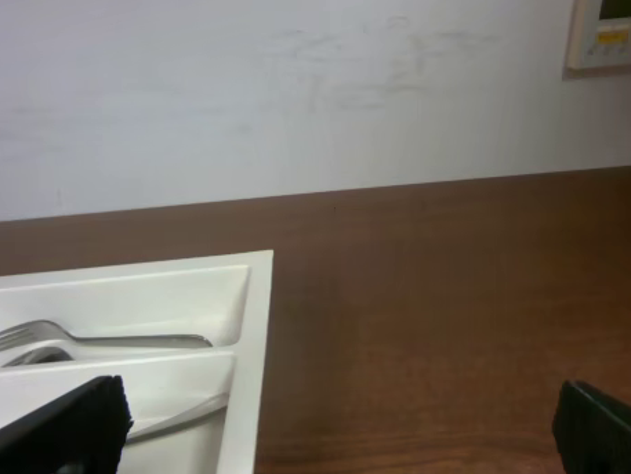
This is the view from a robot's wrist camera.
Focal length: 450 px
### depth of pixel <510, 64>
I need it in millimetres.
565 millimetres

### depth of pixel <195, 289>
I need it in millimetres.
394 millimetres

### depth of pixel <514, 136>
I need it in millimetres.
611 millimetres

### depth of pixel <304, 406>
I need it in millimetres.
313 millimetres

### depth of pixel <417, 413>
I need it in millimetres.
297 millimetres

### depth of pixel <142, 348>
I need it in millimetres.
380 millimetres

